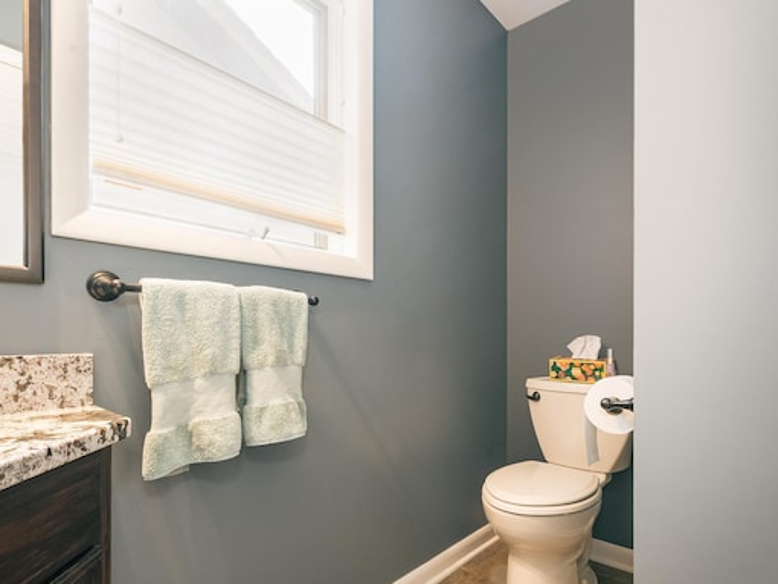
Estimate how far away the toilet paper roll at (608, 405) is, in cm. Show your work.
Endpoints: (611, 376), (611, 434)
True size ≈ 18.7 cm
Apparent size = 434 - 376 = 58 px
Focal length ≈ 430 px
Depth = focal length * true size / apparent size = 430 * 18.7 / 58 = 138.6 cm
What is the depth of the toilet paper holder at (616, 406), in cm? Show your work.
Endpoints: (600, 405), (633, 405)
True size ≈ 10.6 cm
Apparent size = 633 - 600 = 33 px
Depth = focal length * true size / apparent size = 430 * 10.6 / 33 = 138.1 cm
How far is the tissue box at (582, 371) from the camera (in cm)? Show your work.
Endpoints: (548, 370), (609, 373)
True size ≈ 26.5 cm
Apparent size = sqrt((609 - 548)^2 + (373 - 370)^2) = 61 px
Depth = focal length * true size / apparent size = 430 * 26.5 / 61 = 186.8 cm
